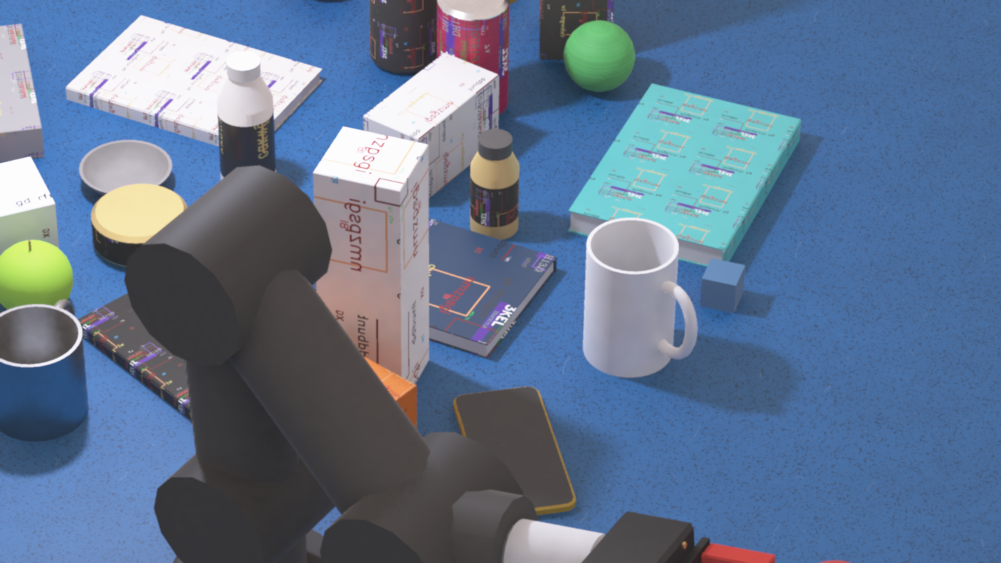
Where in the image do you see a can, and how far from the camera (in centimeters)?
(131, 218), 288.5 centimeters

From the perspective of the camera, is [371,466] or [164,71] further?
[164,71]

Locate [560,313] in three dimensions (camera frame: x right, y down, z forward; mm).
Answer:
(52, 27, 2845)

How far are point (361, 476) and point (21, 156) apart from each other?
0.827m

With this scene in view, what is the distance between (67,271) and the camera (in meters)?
2.810

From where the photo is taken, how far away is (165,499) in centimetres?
245.7

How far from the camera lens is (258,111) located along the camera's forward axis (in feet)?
9.563

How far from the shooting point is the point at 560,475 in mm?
2668

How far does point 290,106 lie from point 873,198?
546mm

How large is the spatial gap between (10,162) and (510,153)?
0.438 meters

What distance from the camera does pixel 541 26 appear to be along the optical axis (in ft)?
10.248

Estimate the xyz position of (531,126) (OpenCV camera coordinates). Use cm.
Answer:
(2.9, -14.3, 306.1)

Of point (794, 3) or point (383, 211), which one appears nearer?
point (383, 211)

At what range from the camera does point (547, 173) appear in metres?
3.005

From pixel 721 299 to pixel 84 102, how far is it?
0.650 metres

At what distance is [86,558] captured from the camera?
8.519 feet

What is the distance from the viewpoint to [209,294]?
2.299 meters
